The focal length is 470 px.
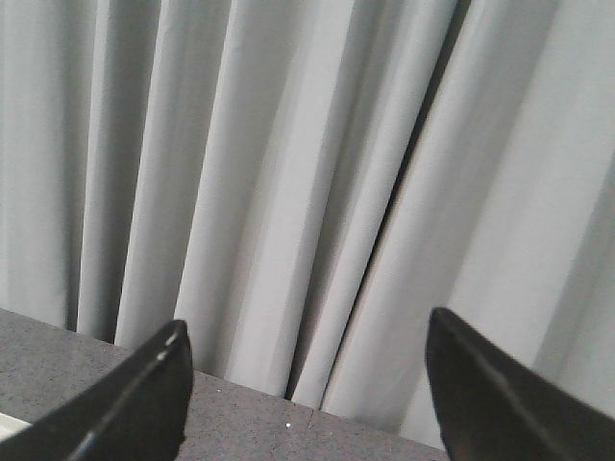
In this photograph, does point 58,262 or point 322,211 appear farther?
point 58,262

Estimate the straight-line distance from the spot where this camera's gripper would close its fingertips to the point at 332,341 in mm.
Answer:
549

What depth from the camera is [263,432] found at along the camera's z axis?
1.967ft

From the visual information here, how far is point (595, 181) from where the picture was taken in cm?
54.5

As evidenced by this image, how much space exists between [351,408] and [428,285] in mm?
206

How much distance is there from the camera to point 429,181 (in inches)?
23.06

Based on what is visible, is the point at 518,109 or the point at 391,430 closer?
the point at 518,109

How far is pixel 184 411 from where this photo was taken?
10.4 cm

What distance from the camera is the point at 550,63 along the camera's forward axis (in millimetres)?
567

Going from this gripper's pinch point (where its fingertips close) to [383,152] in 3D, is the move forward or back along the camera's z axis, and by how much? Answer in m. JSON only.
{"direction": "forward", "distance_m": 0.476}

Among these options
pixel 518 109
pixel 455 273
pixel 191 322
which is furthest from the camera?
pixel 191 322

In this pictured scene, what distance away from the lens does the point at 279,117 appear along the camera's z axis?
633 millimetres

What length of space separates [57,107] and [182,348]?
0.675m

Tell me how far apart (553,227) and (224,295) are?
1.478 ft

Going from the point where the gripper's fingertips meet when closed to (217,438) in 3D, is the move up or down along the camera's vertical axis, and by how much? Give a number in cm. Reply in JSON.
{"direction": "down", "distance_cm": 23.1}

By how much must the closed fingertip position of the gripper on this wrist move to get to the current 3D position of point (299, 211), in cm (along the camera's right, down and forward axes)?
(-1.0, -4.2, 49.9)

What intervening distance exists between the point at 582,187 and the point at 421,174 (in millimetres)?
182

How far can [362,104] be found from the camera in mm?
620

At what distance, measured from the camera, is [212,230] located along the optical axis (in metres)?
0.654

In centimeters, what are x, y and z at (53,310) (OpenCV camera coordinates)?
(-38.6, 14.0, 73.3)

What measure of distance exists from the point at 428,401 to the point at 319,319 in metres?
0.199

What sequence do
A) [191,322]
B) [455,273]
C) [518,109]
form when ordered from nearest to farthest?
[518,109]
[455,273]
[191,322]

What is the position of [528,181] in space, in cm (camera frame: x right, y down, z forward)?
(27.6, -4.7, 58.8)

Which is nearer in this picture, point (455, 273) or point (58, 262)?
point (455, 273)

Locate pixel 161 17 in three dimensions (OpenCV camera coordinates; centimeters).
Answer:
(-17.7, -25.1, 59.3)

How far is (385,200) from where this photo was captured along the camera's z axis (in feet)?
2.000

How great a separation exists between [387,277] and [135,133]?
41.1cm
